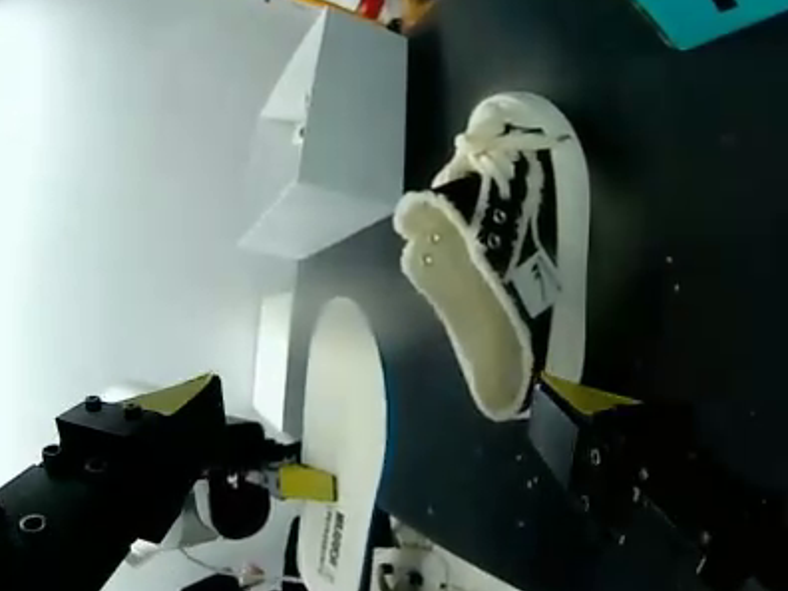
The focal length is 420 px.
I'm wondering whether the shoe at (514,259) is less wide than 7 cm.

No.

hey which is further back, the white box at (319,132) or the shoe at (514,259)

The white box lies farther out.

